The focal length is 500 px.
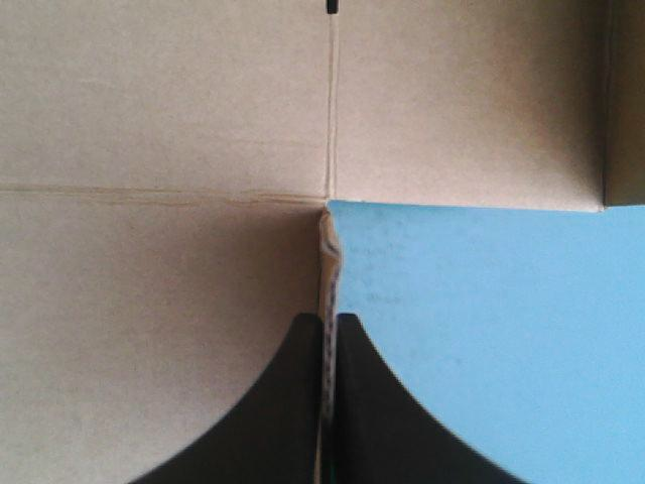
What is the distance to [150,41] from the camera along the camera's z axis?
0.173 meters

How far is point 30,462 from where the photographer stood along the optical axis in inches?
6.66

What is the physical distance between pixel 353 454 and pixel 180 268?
0.126 metres

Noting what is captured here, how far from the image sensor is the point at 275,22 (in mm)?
186

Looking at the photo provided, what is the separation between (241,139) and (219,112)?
0.012 metres

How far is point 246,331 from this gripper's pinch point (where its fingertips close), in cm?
7.4

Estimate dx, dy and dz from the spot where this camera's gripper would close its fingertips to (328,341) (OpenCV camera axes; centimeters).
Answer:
(0.0, -0.7, -1.9)

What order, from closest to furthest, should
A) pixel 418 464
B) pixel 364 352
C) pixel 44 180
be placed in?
1. pixel 418 464
2. pixel 364 352
3. pixel 44 180

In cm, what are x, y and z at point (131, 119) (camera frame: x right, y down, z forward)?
(-6.5, -3.4, 17.3)

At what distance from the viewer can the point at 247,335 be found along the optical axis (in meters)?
0.189

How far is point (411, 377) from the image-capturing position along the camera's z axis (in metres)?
0.211

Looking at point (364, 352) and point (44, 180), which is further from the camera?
point (44, 180)

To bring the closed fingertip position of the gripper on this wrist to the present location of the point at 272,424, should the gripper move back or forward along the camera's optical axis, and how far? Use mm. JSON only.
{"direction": "back", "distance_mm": 49}

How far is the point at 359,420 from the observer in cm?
7.5

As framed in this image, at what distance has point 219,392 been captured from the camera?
7.39 inches

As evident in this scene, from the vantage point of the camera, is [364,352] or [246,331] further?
[246,331]

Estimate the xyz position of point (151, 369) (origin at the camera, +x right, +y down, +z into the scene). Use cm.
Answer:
(-6.1, 5.4, 18.0)

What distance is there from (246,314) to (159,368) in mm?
36

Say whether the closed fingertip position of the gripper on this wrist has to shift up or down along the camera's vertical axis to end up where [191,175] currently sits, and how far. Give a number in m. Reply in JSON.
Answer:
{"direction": "up", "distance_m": 0.048}

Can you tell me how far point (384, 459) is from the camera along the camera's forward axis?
64mm

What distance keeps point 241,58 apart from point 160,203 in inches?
2.37

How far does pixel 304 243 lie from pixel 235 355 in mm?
50

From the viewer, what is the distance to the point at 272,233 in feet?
0.623

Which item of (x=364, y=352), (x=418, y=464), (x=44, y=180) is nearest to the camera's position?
(x=418, y=464)

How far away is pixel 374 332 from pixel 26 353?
0.412ft

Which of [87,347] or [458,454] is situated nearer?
[458,454]

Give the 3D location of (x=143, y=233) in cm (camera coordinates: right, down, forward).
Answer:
(-6.3, 0.5, 17.6)
